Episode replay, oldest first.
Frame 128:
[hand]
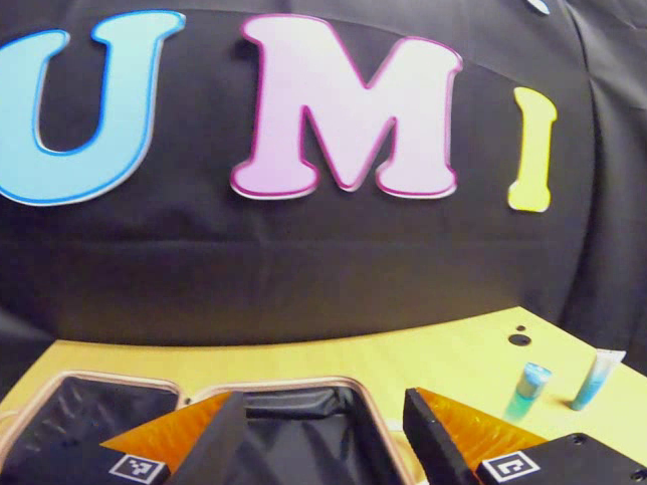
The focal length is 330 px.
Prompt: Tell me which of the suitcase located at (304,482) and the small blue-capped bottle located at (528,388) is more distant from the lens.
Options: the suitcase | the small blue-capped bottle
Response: the small blue-capped bottle

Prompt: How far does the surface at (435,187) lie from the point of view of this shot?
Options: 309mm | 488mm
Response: 488mm

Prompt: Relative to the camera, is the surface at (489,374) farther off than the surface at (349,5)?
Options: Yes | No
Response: Yes

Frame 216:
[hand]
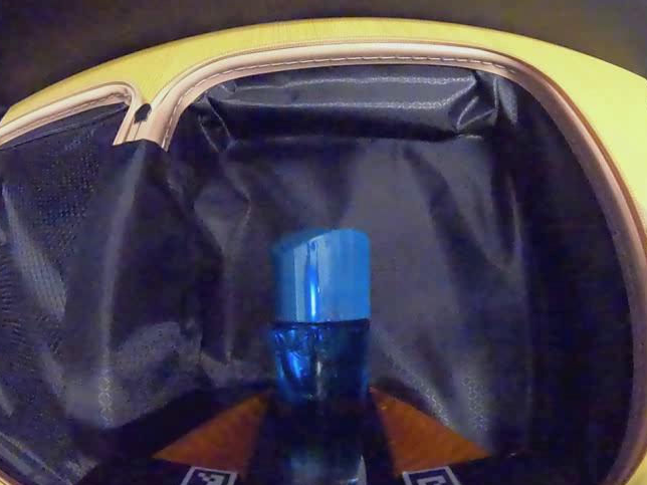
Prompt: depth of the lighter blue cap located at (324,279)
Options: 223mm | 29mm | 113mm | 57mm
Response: 113mm

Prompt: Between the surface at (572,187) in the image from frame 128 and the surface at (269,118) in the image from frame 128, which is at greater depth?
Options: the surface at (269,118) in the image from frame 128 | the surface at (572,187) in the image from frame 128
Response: the surface at (572,187) in the image from frame 128

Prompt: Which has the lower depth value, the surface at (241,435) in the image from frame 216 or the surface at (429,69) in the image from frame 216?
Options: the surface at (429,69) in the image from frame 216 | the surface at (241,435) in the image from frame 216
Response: the surface at (241,435) in the image from frame 216

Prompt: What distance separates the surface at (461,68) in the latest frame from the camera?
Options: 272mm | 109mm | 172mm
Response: 172mm

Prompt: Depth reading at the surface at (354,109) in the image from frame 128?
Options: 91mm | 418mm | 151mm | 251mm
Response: 418mm

